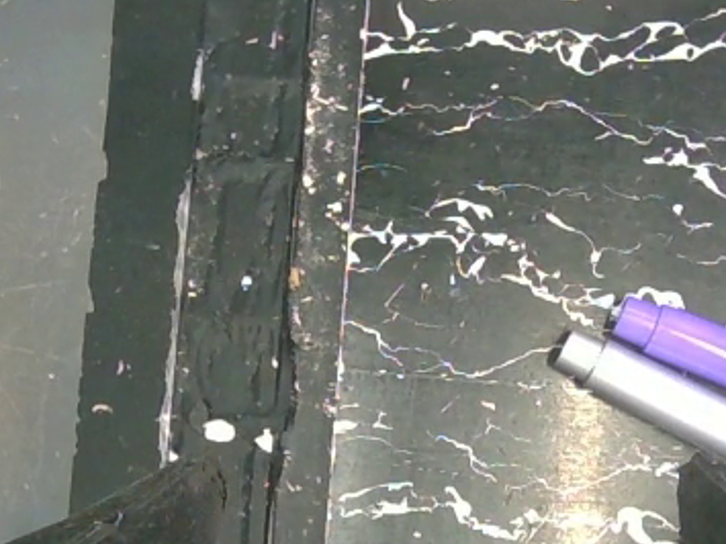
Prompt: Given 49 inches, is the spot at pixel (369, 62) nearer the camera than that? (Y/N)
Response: Y

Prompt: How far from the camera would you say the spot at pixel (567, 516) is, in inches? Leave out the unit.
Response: 17.7

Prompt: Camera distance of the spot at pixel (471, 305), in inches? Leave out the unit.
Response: 18.8

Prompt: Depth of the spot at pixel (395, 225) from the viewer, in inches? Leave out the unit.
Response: 19.3

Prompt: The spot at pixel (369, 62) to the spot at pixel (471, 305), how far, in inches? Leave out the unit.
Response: 6.4

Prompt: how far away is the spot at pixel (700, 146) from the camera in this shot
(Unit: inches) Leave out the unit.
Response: 18.8

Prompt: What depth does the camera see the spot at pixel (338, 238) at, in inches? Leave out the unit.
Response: 19.7

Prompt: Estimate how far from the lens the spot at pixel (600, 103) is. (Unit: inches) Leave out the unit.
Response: 19.2

